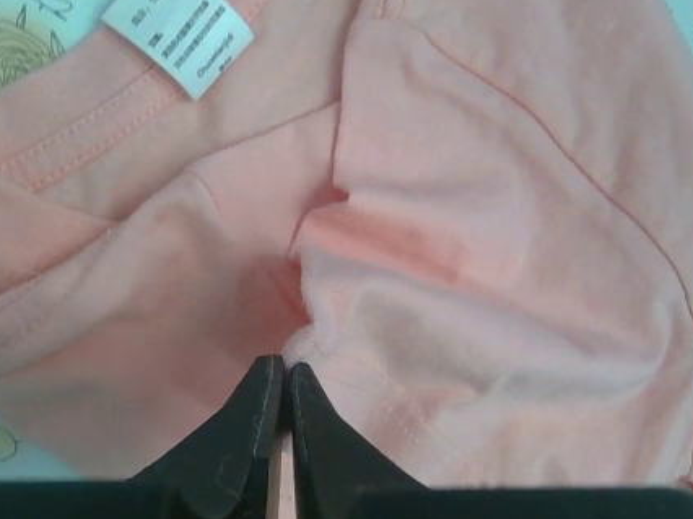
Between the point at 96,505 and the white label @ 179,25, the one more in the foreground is the point at 96,505.
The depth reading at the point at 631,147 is 22.3 cm.
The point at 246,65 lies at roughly 18.6 cm from the camera.
